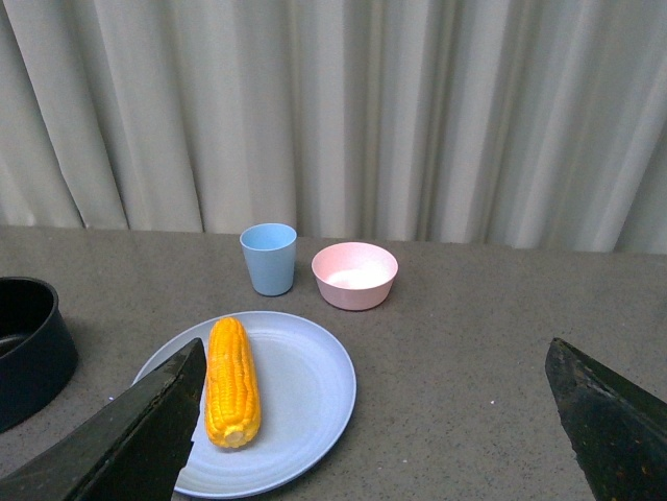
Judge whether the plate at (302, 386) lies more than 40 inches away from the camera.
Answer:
Nope.
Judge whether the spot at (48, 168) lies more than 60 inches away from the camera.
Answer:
Nope.
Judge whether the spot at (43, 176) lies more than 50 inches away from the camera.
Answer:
Nope.
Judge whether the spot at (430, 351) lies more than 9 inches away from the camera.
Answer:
Yep.
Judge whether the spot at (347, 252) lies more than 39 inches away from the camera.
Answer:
Nope.
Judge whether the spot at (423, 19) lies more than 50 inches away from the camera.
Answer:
Nope.
